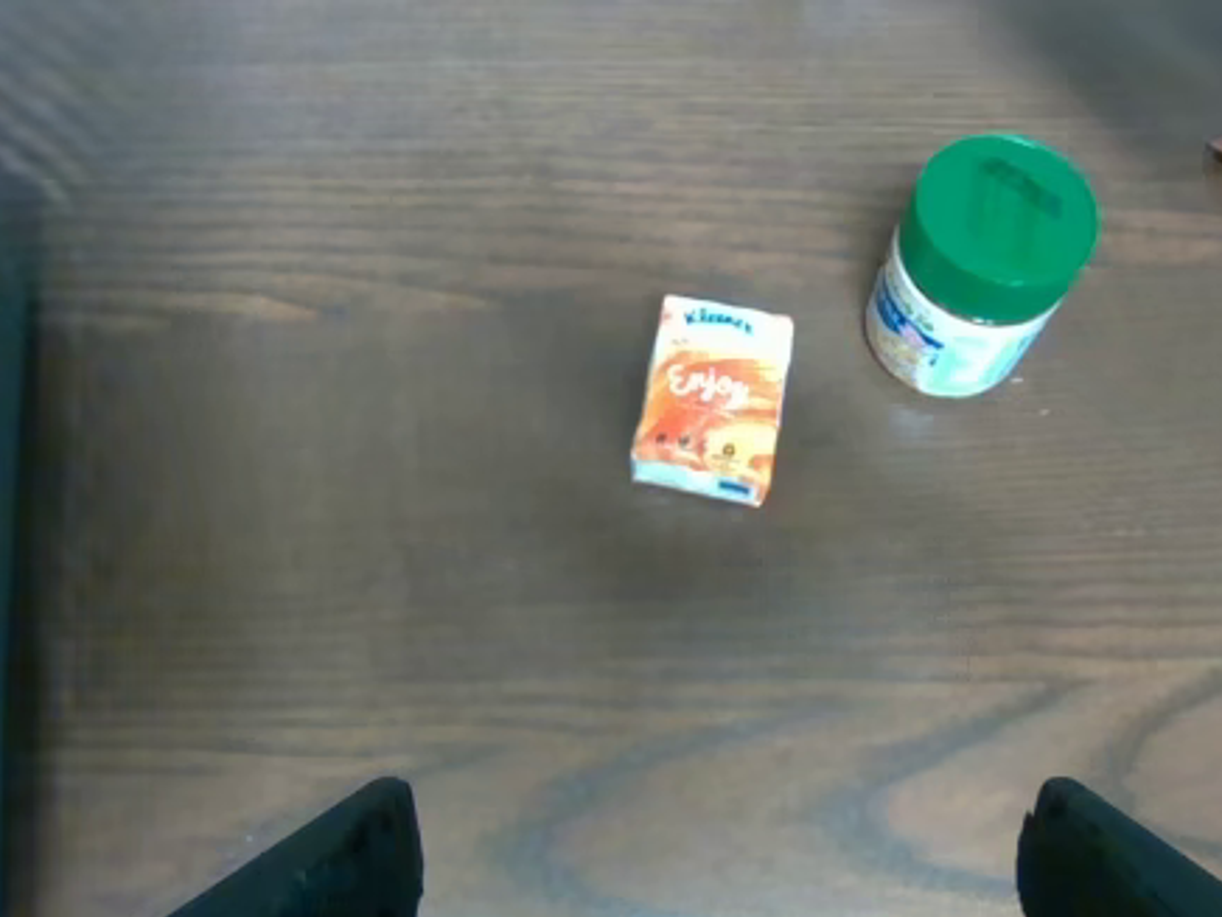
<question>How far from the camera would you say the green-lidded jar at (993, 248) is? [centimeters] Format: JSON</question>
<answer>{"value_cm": 30.9}</answer>
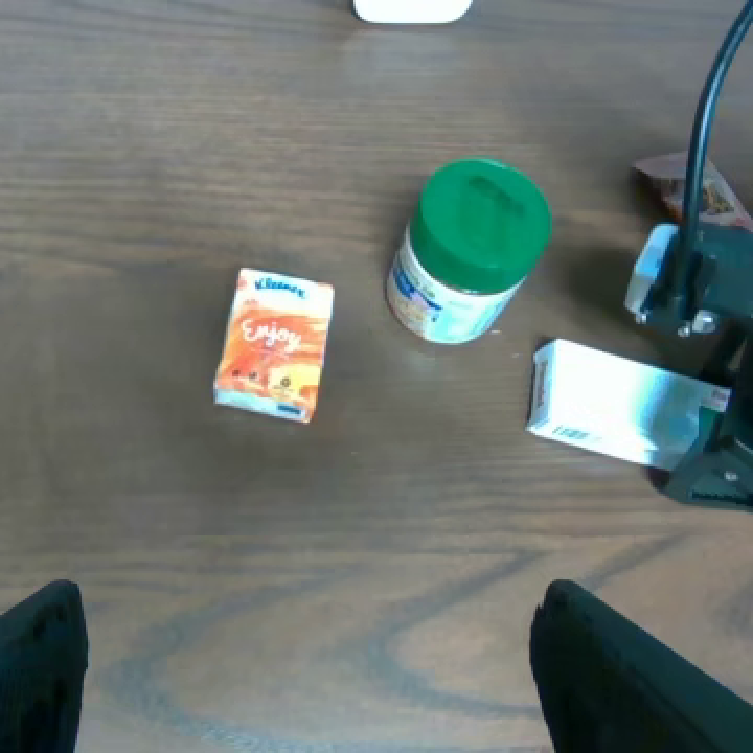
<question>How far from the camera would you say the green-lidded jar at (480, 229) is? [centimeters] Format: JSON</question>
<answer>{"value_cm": 32.5}</answer>
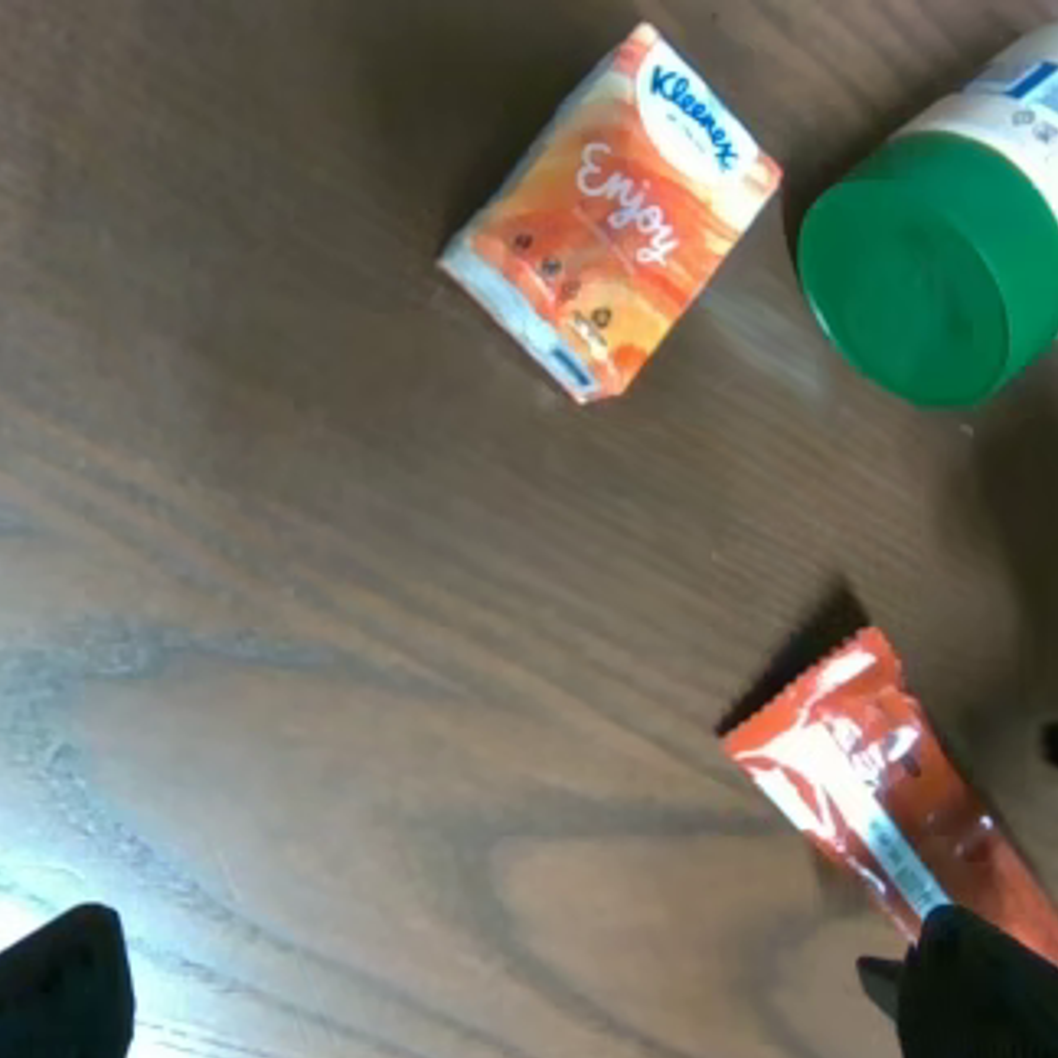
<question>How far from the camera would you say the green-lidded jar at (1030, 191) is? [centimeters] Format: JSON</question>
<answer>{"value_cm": 24.0}</answer>
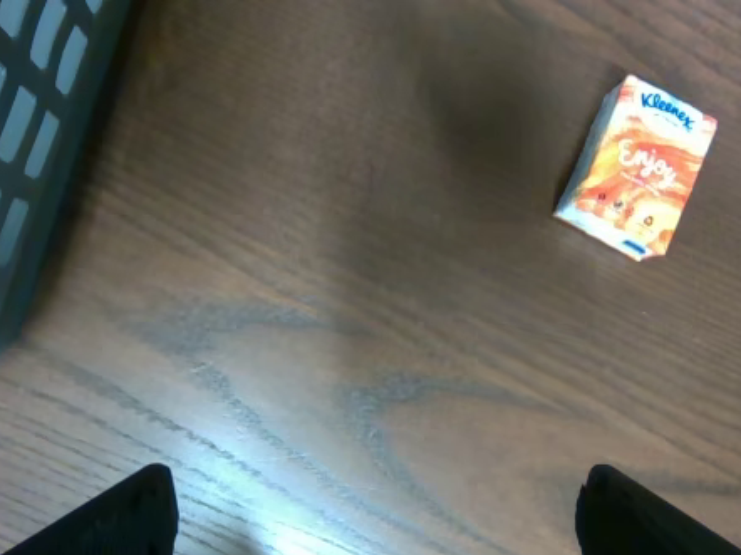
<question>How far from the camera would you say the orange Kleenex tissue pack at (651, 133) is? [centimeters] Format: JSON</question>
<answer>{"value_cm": 25.2}</answer>
